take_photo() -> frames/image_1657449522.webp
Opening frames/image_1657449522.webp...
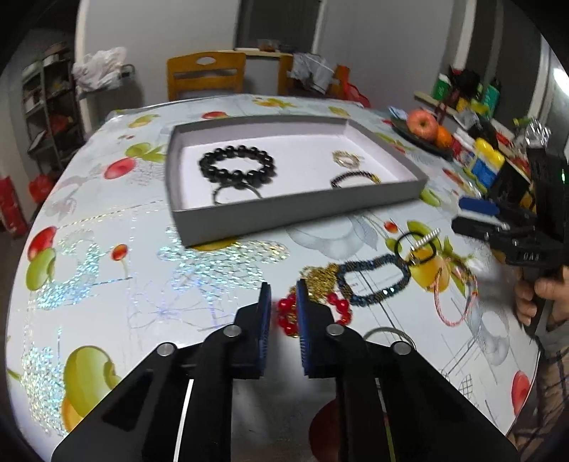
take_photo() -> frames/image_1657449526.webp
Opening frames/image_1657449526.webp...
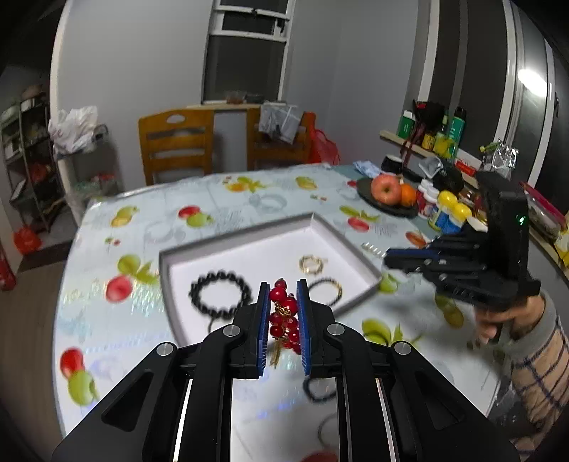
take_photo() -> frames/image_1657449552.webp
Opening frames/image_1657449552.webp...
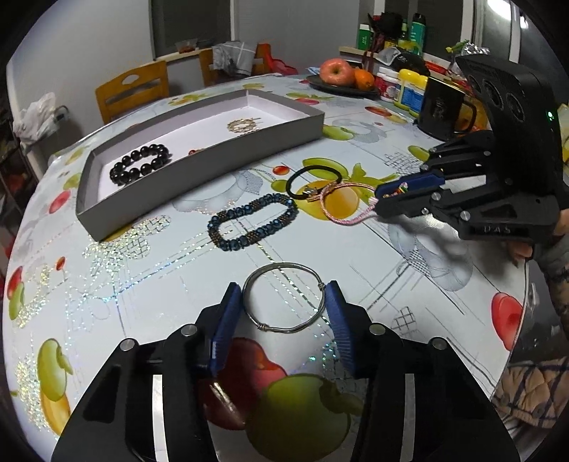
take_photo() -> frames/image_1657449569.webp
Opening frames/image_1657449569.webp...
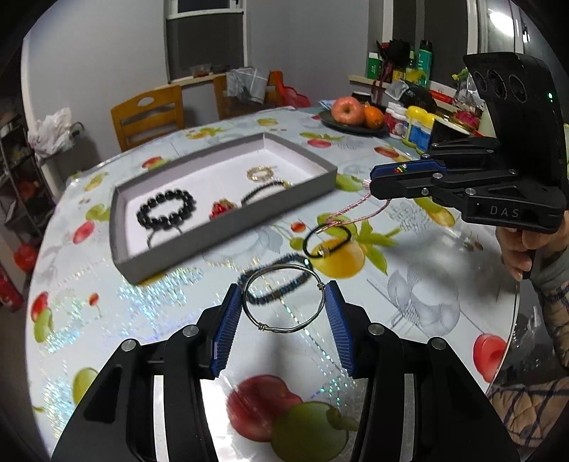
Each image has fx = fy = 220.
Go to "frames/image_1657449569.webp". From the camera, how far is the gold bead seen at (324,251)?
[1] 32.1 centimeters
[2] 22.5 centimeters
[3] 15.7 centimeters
2

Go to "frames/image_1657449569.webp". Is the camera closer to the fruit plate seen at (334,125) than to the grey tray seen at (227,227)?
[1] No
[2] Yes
1

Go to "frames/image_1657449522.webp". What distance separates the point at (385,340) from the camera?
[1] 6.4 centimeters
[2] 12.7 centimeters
2

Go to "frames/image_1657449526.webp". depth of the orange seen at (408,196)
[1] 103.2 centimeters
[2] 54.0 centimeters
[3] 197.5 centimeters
2

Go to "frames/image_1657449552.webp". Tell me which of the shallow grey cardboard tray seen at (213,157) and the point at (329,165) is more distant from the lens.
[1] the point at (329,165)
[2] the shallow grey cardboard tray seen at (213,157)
1

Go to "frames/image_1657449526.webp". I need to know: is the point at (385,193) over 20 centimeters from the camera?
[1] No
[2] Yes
2

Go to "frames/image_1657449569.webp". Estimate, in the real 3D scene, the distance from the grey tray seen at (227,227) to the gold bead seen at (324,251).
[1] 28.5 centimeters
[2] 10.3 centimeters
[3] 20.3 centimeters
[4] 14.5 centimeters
2

